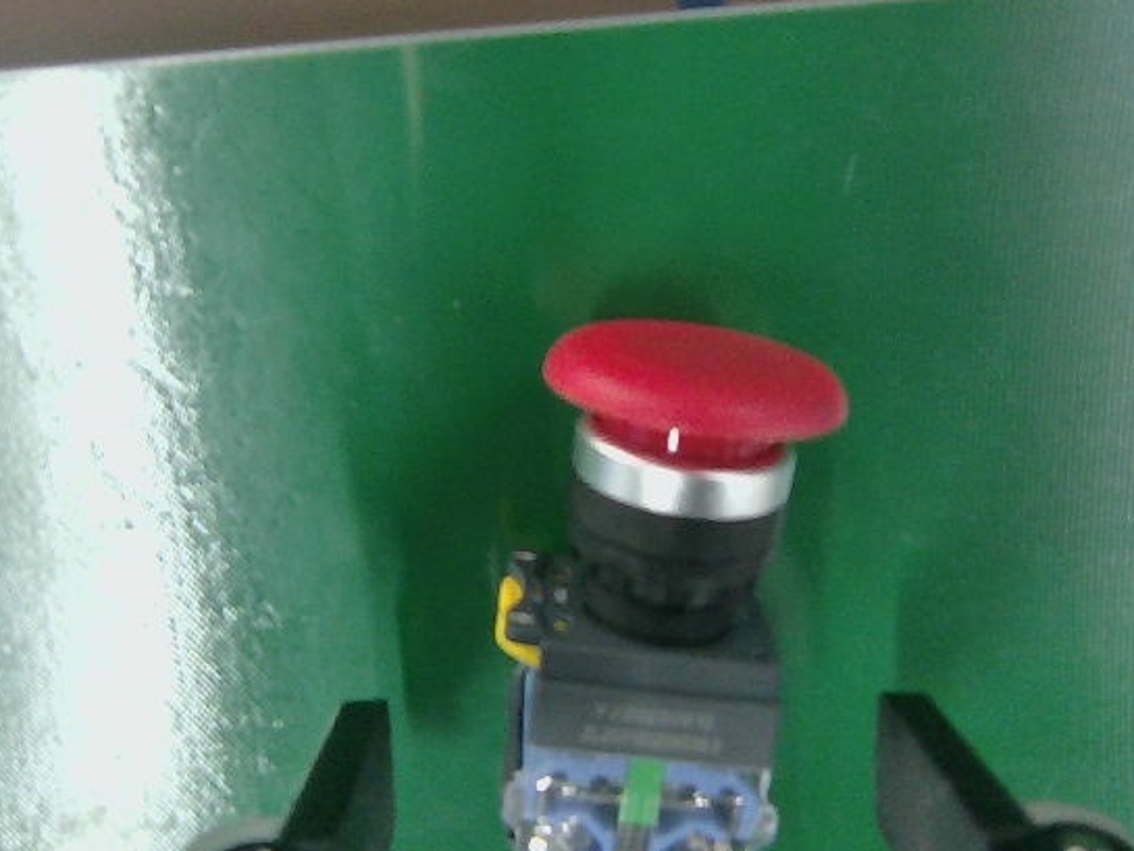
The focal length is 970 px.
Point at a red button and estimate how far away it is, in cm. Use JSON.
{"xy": [685, 394], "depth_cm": 12.5}
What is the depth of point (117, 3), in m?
0.193
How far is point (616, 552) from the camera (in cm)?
13.2
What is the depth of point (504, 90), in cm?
13.7
